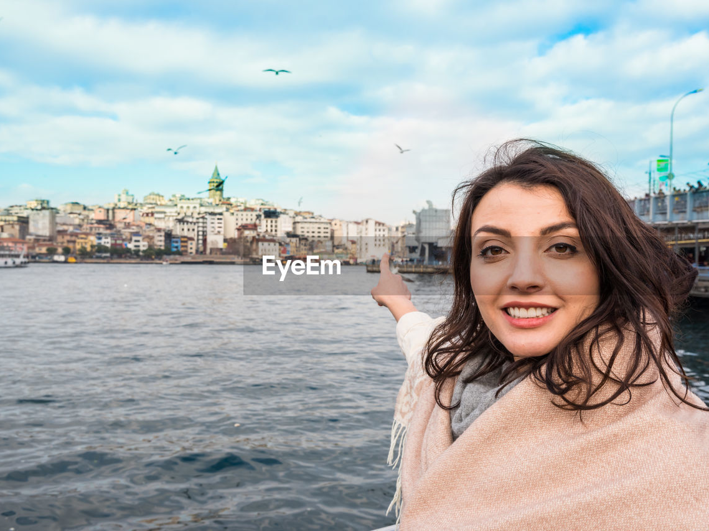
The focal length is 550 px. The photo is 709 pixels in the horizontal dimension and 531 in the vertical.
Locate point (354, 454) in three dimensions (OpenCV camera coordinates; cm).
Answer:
(0, 244, 718)

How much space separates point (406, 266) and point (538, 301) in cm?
5585

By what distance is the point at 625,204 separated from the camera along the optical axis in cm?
122

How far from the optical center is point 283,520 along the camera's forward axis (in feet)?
18.1

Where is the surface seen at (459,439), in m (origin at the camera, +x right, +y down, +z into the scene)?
(0.22, 0.36, 1.14)

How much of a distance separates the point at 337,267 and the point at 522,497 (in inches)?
87.2

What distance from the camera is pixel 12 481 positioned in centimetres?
647

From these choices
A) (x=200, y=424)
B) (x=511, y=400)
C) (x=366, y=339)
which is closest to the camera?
(x=511, y=400)

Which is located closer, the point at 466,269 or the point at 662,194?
the point at 466,269

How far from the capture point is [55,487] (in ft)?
20.6

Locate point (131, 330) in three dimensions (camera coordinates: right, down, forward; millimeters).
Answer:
(-8084, 2363, 20267)

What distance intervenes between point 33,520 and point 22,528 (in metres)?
0.15

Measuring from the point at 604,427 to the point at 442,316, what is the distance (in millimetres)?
991

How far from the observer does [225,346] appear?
650 inches

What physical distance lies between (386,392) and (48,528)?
20.3ft

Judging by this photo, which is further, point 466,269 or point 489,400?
point 466,269

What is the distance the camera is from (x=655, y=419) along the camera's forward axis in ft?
3.16

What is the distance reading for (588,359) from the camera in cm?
107

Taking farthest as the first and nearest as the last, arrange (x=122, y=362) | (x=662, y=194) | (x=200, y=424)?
(x=662, y=194)
(x=122, y=362)
(x=200, y=424)

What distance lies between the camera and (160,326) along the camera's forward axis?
21.8 m

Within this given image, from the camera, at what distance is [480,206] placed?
51.1 inches

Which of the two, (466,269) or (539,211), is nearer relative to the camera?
(539,211)

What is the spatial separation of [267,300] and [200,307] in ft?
28.5
